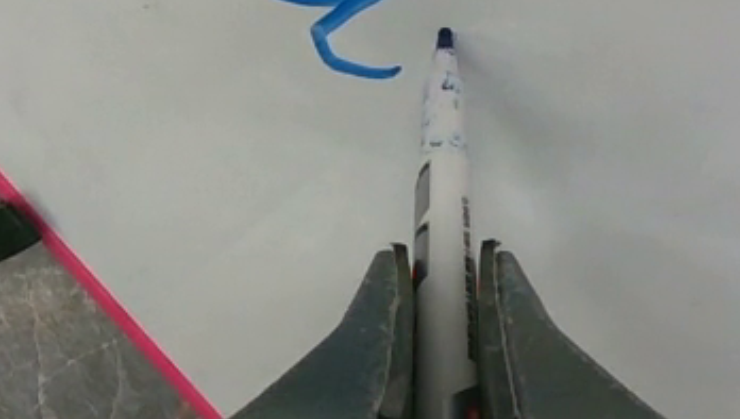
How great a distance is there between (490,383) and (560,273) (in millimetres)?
116

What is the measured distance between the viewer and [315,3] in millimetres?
190

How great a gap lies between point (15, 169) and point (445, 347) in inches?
7.25

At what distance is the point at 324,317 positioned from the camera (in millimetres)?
236

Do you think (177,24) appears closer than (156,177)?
Yes

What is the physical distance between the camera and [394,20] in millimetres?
184

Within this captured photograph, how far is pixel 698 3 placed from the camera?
15.8cm

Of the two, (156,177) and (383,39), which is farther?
(156,177)

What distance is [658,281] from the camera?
0.630 ft

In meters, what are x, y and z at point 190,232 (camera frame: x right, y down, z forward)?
(-0.045, 0.006, 0.239)

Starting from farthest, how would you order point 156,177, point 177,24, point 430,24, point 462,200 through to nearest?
point 156,177, point 177,24, point 430,24, point 462,200

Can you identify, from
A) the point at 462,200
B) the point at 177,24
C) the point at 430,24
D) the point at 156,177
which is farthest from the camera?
the point at 156,177

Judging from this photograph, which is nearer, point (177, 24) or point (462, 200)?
point (462, 200)

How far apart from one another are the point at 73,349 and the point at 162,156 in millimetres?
95

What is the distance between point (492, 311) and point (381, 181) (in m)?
0.101

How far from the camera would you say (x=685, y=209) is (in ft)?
0.592

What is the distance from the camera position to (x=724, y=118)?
0.167m

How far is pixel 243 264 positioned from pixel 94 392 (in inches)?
3.55

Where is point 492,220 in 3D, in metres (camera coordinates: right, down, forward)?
(0.027, 0.002, 0.201)

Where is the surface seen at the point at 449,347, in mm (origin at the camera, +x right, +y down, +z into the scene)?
(9, 15, 99)

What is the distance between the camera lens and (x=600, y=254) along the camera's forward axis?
194 mm

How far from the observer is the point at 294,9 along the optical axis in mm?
192
